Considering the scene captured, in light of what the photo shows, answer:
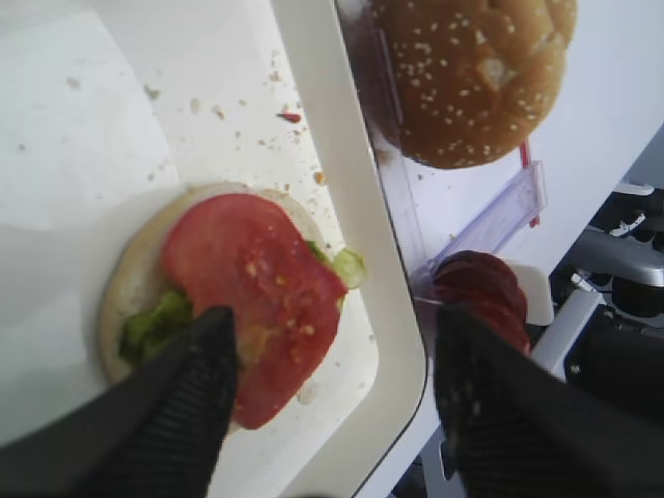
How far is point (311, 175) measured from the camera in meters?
0.220

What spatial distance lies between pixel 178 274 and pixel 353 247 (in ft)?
0.342

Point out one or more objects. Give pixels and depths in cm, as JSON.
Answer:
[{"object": "red tomato slice", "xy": [250, 281], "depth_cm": 16.4}]

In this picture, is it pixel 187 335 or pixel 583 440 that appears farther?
pixel 187 335

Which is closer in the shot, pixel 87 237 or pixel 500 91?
pixel 87 237

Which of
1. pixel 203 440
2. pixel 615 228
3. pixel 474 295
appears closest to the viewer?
pixel 203 440

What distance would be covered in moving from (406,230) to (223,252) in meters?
0.139

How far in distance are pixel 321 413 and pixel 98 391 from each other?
10.9 centimetres

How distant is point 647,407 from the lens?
363mm

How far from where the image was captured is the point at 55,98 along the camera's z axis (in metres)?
0.146

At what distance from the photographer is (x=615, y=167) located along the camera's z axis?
1.669 ft

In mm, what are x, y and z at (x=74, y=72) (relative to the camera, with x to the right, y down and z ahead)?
(-75, -44, 149)

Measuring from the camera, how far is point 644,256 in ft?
3.119

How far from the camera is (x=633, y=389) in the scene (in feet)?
1.220

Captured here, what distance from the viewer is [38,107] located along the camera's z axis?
0.143m

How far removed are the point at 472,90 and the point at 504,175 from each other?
0.175 meters

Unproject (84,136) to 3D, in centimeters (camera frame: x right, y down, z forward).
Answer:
(-7.4, -2.6, 15.2)

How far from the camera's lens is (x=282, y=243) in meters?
0.174
